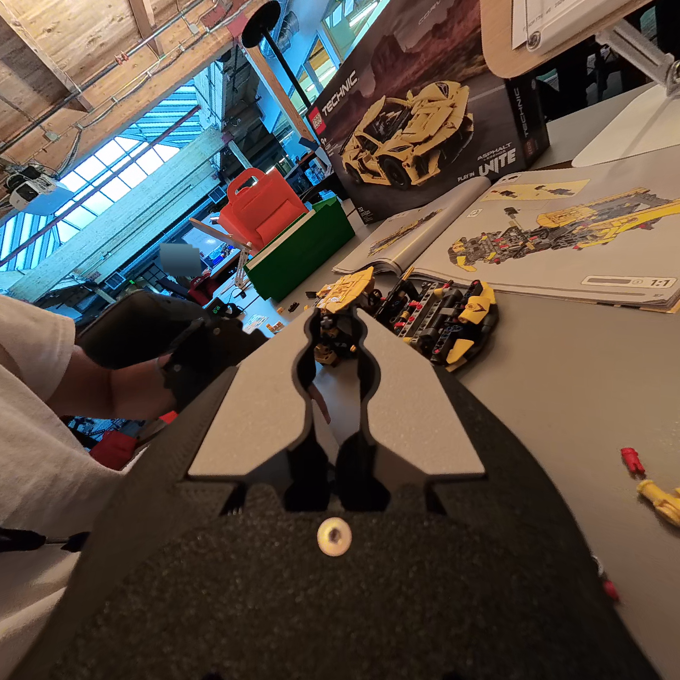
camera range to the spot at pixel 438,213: 41 cm.
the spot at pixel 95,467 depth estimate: 28 cm.
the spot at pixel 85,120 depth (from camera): 386 cm.
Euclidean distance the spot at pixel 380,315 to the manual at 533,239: 17 cm.
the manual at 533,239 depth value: 28 cm.
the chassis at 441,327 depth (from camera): 24 cm.
